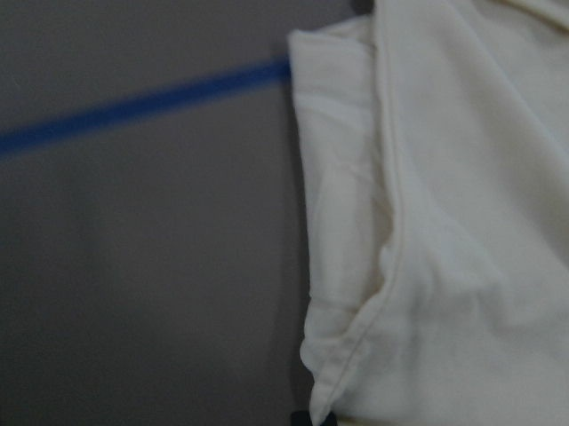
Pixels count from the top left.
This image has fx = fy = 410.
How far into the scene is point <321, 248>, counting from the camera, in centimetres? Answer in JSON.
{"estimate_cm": 17.5}
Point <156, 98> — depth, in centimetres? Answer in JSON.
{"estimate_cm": 20.3}
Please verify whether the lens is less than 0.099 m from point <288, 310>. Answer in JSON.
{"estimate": false}
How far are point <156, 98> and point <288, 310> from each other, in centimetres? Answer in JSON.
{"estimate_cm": 12.1}
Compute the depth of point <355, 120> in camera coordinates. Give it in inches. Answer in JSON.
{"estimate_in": 7.6}
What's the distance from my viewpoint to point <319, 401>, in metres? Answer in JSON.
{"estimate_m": 0.155}
